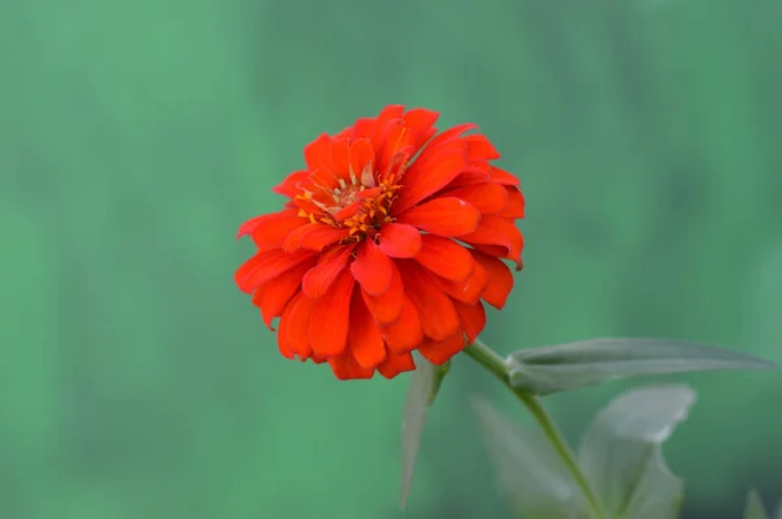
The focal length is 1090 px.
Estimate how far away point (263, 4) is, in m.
0.364
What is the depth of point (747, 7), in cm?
35.6
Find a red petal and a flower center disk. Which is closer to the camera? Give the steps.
Red petal: at (333, 317), depth ~ 23.5 cm
Flower center disk: at (348, 200), depth ~ 26.0 cm
Compare the depths: 23.5 < 26.0
Answer: red petal
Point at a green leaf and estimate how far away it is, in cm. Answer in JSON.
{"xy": [618, 363], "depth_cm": 27.4}
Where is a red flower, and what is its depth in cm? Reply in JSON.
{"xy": [386, 244], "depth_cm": 23.5}
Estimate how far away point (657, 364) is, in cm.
27.2
